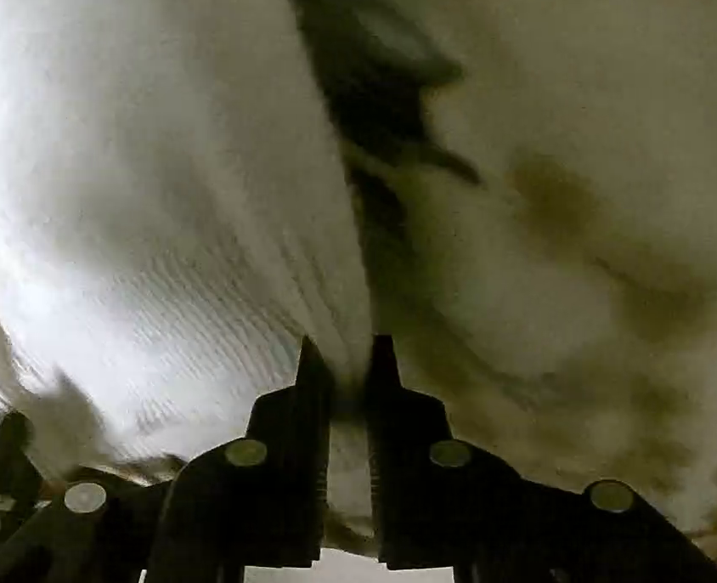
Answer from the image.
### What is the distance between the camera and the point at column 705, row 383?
0.114 metres

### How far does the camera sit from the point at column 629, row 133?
0.089 metres

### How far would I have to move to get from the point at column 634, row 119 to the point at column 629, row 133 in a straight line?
0.003 metres

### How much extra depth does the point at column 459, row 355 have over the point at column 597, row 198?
0.040 metres

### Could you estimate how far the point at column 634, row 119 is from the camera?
0.087 metres

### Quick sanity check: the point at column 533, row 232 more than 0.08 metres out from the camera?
yes

